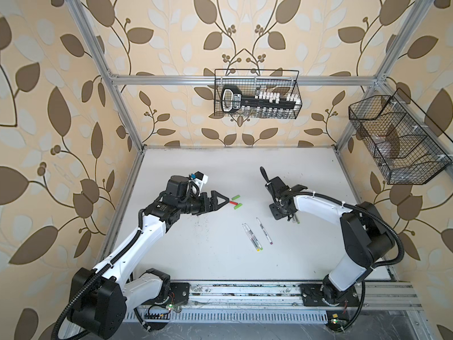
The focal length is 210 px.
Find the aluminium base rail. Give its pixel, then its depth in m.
(205, 302), 0.740 m
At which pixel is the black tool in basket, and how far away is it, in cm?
(233, 100), 86.0 cm
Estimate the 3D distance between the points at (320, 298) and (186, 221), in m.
0.60
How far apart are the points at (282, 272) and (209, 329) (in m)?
0.33
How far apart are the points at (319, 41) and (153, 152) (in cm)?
100.1
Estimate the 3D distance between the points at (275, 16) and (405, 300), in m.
1.13
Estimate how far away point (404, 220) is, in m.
0.81
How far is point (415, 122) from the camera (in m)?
0.72
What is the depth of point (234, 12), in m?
0.77
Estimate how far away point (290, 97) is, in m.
0.84
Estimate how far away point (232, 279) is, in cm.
79.4
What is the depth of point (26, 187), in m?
0.58
